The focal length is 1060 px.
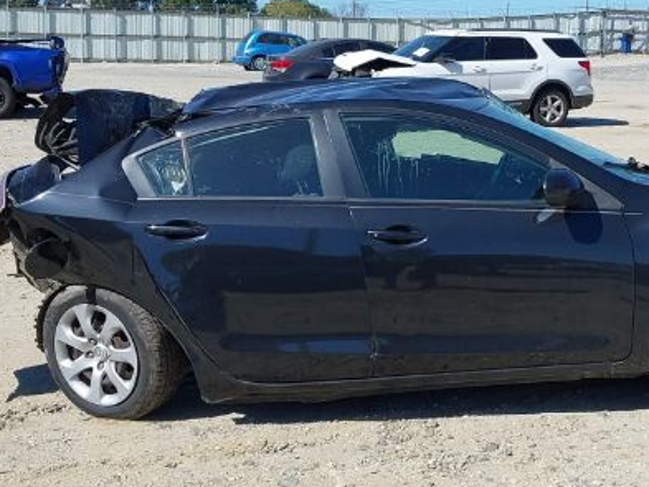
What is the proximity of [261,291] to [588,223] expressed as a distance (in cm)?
147

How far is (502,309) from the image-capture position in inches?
181

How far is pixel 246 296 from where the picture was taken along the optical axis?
471 cm

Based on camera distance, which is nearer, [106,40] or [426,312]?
[426,312]

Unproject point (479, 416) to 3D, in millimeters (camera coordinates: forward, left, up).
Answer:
(4886, -719, -802)

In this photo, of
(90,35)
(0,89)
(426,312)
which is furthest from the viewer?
(90,35)

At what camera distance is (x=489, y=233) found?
4.60 meters

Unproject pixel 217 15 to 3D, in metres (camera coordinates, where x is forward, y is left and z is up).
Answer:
(49.52, 4.91, 10.56)

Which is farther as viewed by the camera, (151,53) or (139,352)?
(151,53)

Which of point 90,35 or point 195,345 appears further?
point 90,35

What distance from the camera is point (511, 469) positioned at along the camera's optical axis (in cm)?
431

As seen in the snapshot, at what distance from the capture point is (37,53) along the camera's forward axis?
66.6 feet

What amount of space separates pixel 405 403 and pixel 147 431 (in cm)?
118

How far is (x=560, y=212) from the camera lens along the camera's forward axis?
4.61 meters

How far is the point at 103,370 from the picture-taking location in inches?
197

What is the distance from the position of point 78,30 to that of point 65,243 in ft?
150

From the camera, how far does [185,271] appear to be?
476cm

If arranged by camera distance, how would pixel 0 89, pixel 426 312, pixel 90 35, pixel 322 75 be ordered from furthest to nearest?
1. pixel 90 35
2. pixel 0 89
3. pixel 322 75
4. pixel 426 312

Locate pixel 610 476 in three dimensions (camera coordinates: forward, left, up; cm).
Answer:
(419, -115, -94)

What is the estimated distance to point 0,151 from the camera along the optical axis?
50.9ft

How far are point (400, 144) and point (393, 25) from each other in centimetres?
4972

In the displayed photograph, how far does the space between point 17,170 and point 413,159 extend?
2.00 m

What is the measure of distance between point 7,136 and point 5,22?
33.7m
